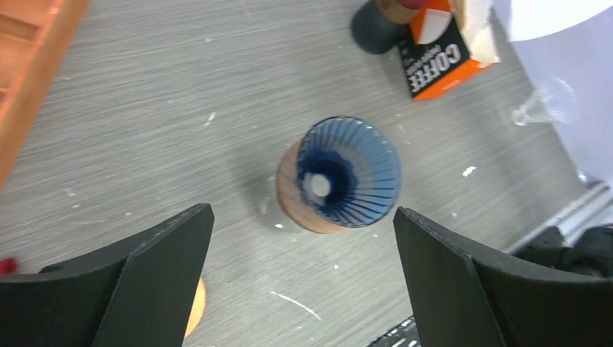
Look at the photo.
> so is the wooden organiser tray at [39, 22] left of the tool tip or what
(Y/N)
Y
> so is the orange coffee filter box at [447, 47] left of the tool tip or what
(Y/N)
N
> How far ahead along the tool axis is the orange coffee filter box at [447, 47] from the TCP? No need to be exact.
367mm
> Report the distance the wooden organiser tray at [39, 22] lies ahead of the fingertips along the gripper's heading. No need to be exact.
276mm
